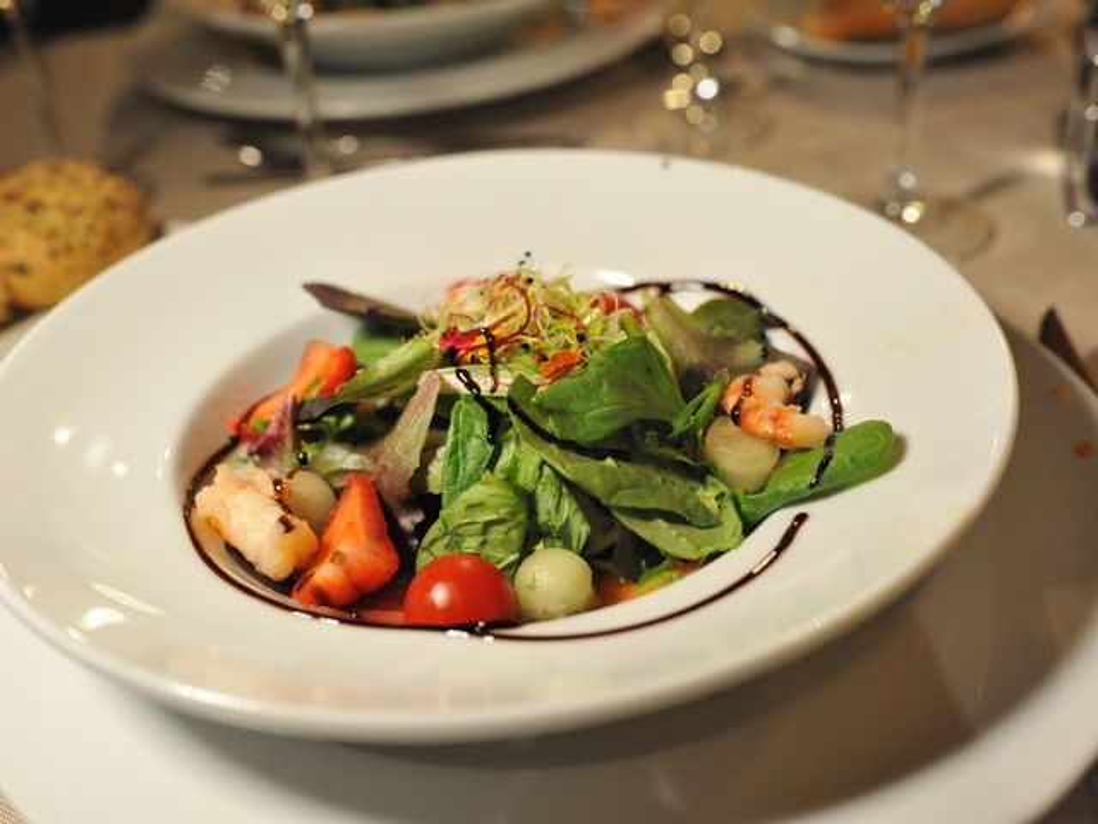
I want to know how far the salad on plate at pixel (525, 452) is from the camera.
505 millimetres.
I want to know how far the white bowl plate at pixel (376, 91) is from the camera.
802 millimetres.
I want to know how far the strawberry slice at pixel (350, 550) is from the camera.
487 millimetres.
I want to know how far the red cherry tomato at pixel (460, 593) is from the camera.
461 millimetres.
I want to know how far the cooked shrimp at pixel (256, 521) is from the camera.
489 millimetres.
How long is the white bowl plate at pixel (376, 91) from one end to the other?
228 millimetres.
